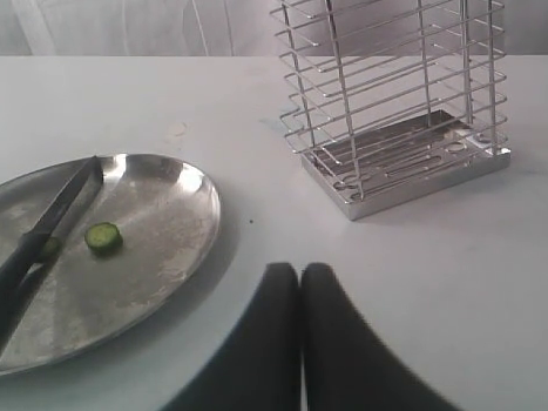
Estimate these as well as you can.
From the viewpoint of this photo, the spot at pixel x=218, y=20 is 89 centimeters away.
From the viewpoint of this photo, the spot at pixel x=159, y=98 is 80 centimeters away.
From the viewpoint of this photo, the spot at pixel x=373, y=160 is 55 centimeters away.
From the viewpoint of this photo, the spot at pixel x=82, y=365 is 39 centimeters away.
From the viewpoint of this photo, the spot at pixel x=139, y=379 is 38 centimeters away.
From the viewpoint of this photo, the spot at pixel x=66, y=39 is 102 centimeters away.
